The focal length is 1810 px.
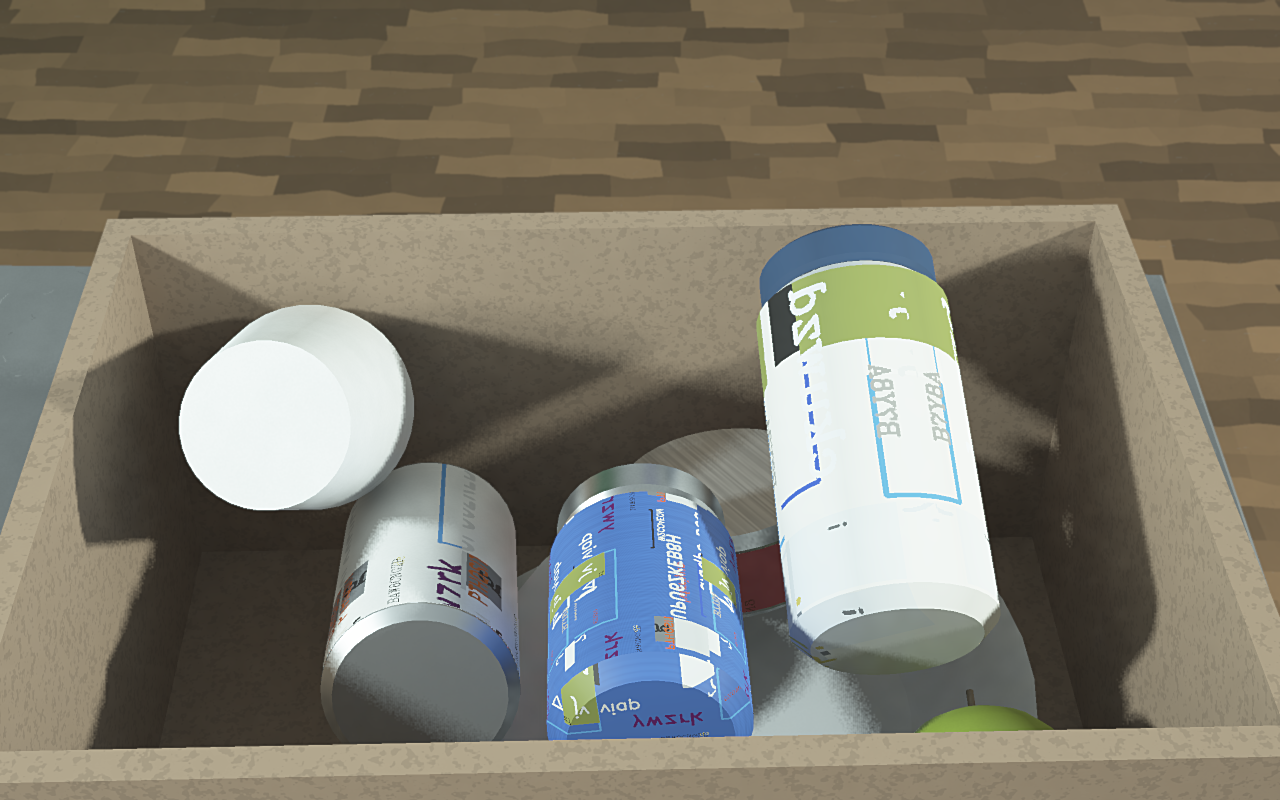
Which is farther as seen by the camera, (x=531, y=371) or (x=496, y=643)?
(x=531, y=371)

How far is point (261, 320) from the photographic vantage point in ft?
2.152

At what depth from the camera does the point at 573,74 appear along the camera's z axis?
283.5 centimetres

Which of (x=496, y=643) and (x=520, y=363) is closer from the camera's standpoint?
(x=496, y=643)

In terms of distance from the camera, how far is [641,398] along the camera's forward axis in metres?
0.728

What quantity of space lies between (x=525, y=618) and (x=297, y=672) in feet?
0.343

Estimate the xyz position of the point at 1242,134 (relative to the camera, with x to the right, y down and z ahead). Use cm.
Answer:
(90.0, -39.7, 270.5)

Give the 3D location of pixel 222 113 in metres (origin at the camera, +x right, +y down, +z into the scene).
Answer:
(-0.634, -0.435, 2.748)

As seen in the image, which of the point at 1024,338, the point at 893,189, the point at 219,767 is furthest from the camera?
the point at 893,189

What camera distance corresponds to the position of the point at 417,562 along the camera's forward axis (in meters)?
0.616

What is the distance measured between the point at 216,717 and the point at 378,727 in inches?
5.38

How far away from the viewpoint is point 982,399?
733 millimetres

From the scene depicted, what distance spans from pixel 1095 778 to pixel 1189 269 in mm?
2072

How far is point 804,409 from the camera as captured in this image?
592 mm

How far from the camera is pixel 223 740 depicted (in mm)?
702

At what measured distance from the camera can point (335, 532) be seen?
2.537ft

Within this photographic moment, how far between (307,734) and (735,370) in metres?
0.220
